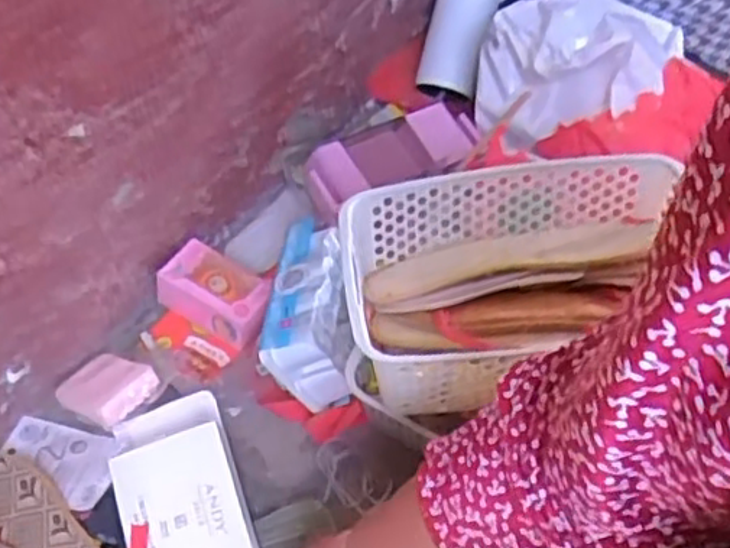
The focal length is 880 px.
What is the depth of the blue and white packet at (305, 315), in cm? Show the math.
Opposite edges: (311, 218), (302, 405)
Real size ≈ 19.5 cm
Size in the image = √((311 - 302)² + (405 - 218)²) = 187 px
Depth = focal length × real size / size in the image = 880 × 19.5 / 187 = 91.8 cm
